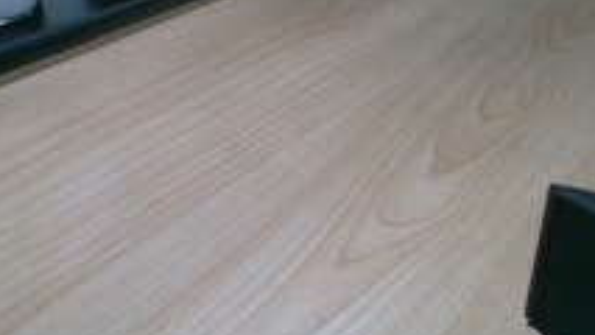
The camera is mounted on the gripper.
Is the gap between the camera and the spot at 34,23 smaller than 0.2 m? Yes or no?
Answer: No
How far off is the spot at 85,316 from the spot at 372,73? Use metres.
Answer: About 0.216 m
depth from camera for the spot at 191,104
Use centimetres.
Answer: About 29.8 cm
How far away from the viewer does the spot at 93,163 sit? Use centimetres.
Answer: About 25.3 cm
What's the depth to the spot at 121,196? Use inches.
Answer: About 9.4 in
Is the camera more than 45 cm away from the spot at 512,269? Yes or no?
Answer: No
